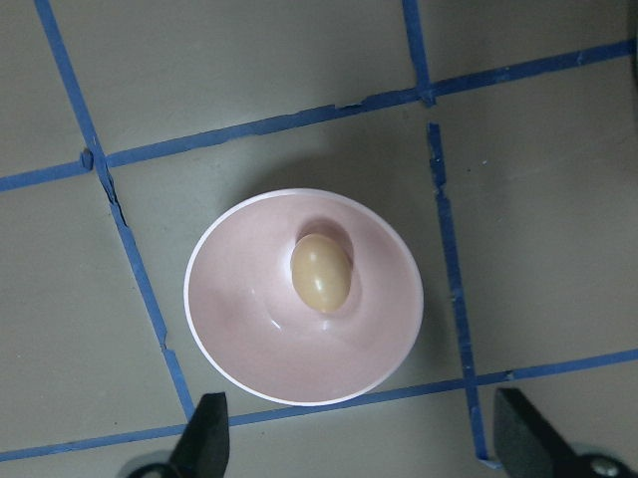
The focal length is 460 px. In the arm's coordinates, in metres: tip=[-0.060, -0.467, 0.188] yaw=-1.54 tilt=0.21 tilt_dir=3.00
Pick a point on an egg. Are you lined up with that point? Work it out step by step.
Egg: pixel (320, 264)
Where the gripper would land: (347, 242)
Gap right in the picture ≈ -0.019 m
Gap up in the picture ≈ -0.007 m
Picture right, in the arm's axes = (cos(yaw), sin(yaw)) = (cos(-1.54), sin(-1.54)) = (0.031, -1.000)
Picture up, in the arm's axes = (-sin(yaw), cos(yaw)) = (1.000, 0.031)
Move = gap right * picture right + gap up * picture up = -0.019 * (0.031, -1.000) + (-0.007) * (1.000, 0.031) = (-0.008, 0.019) m
New position = tip + move = (-0.060, -0.467) + (-0.008, 0.019) = (-0.068, -0.448) m
Distance to move = sqrt((-0.008)^2 + 0.019^2) = 0.021 m
Lined up (within 0.02 m)? 0.021 >= 0.02, so no
